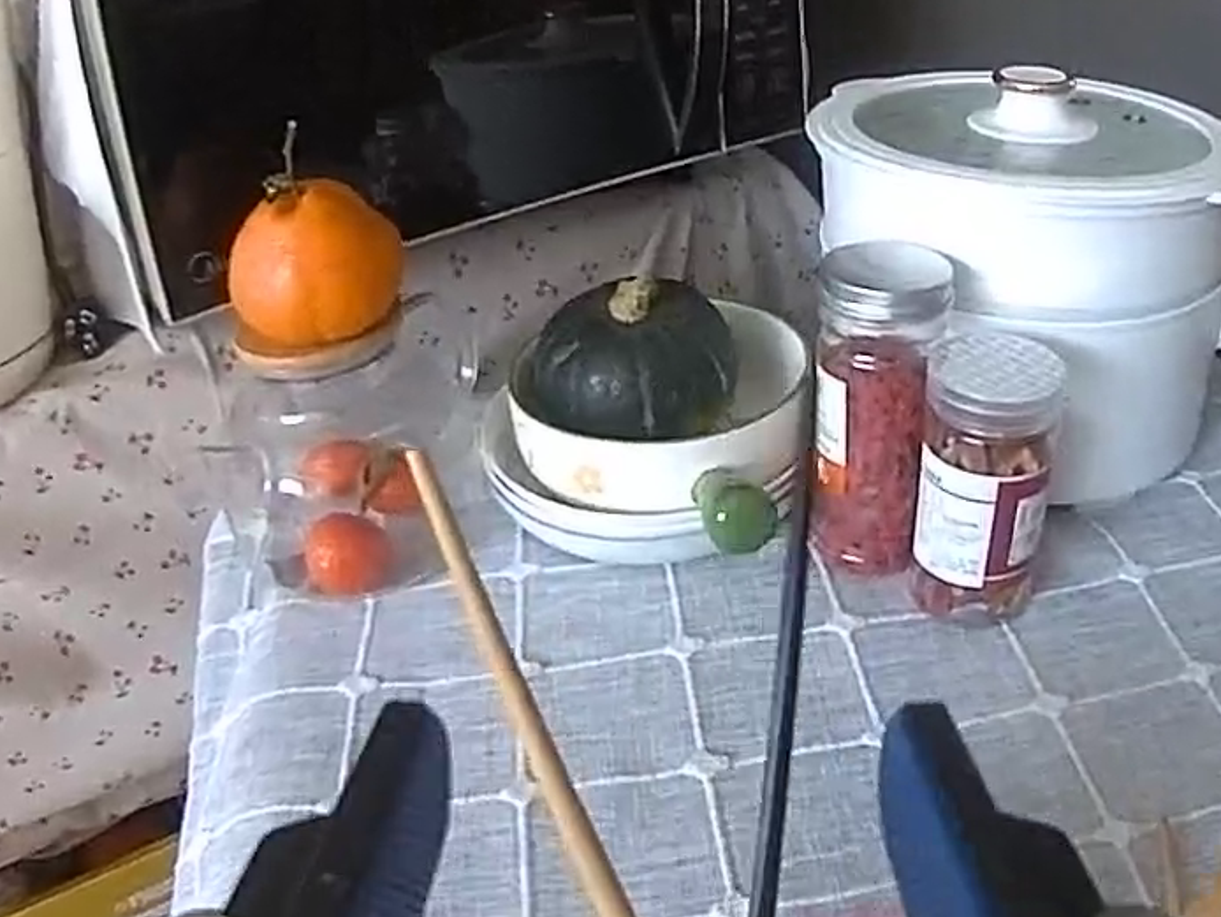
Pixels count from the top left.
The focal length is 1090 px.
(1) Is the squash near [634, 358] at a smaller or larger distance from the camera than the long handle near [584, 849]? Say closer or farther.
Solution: farther
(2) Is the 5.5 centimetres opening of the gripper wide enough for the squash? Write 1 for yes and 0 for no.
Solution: 0
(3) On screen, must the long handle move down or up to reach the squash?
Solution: up
